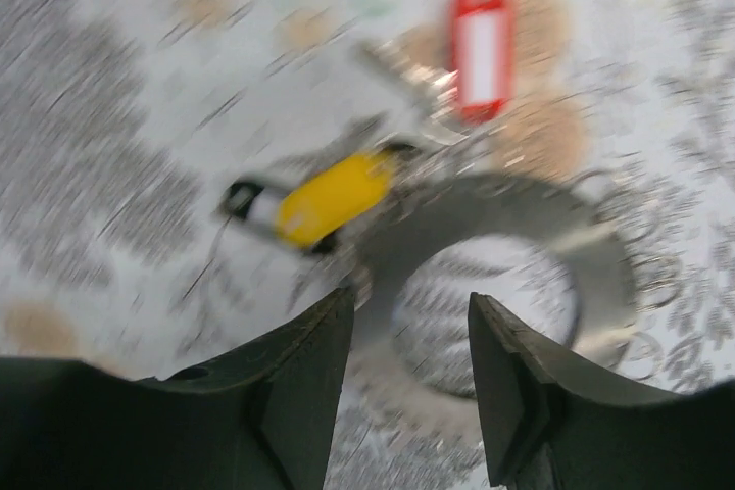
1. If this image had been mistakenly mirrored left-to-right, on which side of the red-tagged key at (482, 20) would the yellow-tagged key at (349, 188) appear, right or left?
Right.
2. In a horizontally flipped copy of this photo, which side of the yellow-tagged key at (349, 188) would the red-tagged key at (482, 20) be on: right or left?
Left.
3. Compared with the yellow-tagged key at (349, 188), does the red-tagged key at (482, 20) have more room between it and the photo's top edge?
No.
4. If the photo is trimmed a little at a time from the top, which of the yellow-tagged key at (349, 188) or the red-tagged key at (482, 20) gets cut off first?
The red-tagged key.
